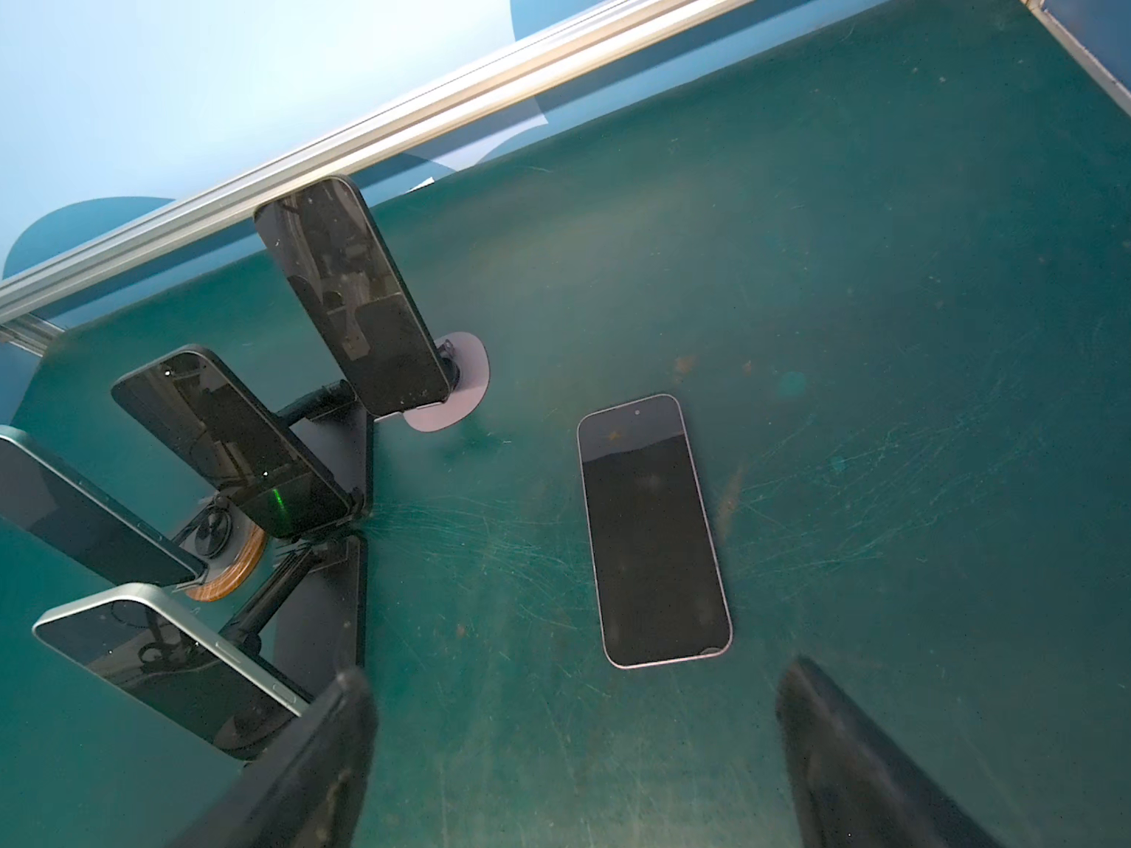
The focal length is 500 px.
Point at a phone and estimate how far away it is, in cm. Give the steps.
Pixel: (662, 604)
Endpoints: (589, 539), (707, 522)
Size in the image = sqrt((707 - 589)^2 + (539 - 522)^2) = 119 px
True size: about 7.1 cm
Depth = focal length * true size / size in the image = 500 * 7.1 / 119 = 29.8 cm
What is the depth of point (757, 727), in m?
0.245
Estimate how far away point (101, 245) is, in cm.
55.4
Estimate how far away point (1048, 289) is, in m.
0.282
